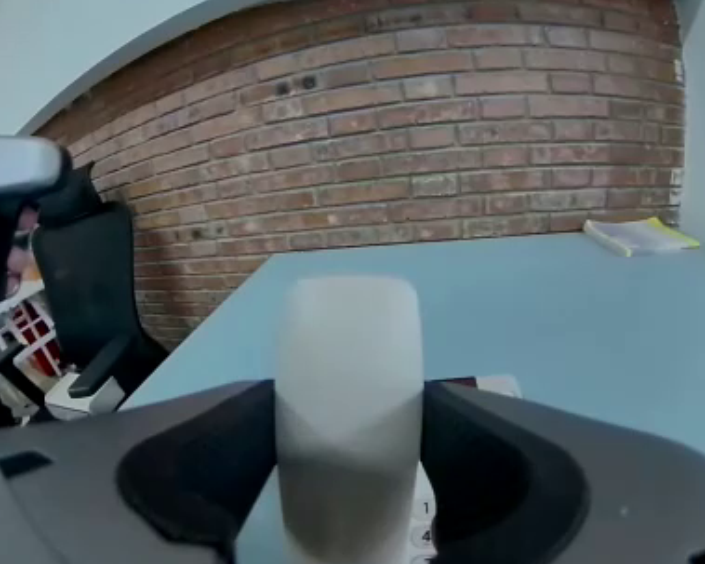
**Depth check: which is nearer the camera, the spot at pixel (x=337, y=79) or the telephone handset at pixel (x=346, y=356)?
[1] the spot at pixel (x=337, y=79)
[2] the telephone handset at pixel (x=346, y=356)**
[2] the telephone handset at pixel (x=346, y=356)

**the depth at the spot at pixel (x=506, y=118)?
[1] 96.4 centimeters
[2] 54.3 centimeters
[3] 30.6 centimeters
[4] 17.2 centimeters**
[2] 54.3 centimeters

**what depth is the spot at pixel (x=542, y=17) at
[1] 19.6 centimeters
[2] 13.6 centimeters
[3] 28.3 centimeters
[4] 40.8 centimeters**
[4] 40.8 centimeters

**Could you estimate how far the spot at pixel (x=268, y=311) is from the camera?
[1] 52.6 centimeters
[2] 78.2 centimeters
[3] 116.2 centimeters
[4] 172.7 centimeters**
[1] 52.6 centimeters

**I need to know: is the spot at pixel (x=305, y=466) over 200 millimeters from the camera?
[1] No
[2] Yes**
[1] No

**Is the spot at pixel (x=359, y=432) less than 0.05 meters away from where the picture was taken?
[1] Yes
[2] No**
[2] No

